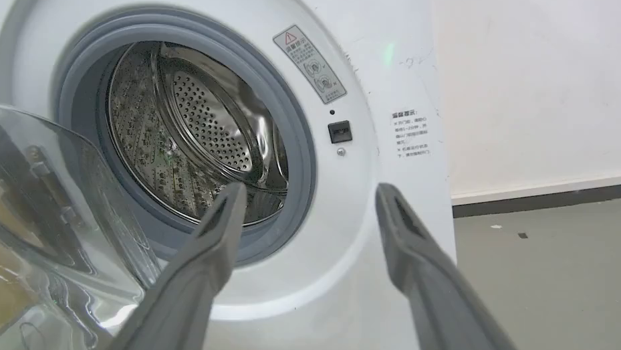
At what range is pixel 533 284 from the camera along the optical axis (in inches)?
26.72

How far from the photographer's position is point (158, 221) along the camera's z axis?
0.503 meters

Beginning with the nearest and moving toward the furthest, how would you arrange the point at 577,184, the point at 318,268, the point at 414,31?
the point at 414,31 < the point at 318,268 < the point at 577,184

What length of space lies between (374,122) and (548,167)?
28.47 inches

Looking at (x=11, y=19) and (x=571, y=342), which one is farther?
(x=571, y=342)

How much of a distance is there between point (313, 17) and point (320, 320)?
376 millimetres

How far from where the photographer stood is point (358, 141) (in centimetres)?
34.1

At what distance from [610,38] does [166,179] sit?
0.987m

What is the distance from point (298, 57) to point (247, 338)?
0.414 metres

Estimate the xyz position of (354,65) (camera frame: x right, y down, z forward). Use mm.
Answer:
(39, -97, 292)

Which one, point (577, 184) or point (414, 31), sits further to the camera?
point (577, 184)

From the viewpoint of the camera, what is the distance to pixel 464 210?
902mm

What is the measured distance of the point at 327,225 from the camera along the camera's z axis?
1.307ft

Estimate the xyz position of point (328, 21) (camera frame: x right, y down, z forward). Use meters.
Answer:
(0.015, -0.131, 0.280)

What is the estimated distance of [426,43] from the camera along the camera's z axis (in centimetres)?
27.3

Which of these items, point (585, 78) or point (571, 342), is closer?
point (571, 342)

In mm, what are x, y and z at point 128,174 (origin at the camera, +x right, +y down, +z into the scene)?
(-289, -1, 511)

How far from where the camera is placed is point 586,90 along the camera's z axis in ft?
2.346

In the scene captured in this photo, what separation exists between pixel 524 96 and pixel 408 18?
2.062ft

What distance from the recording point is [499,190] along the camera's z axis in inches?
33.76

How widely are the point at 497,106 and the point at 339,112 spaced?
601 mm

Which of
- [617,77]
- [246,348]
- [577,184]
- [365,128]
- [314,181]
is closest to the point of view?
[365,128]

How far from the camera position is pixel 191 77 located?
0.749 metres
